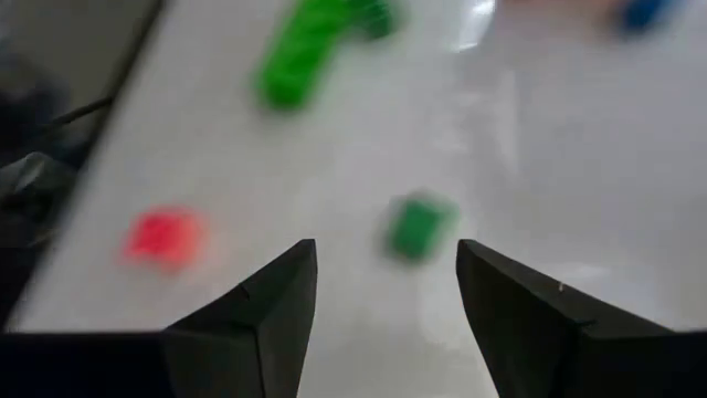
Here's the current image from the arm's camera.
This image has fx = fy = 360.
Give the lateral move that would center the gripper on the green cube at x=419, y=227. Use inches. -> 1.1 inches to the right
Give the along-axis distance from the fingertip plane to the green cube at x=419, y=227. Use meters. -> 0.092 meters
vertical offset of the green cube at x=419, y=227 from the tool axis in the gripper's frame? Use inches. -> 1.2 inches down
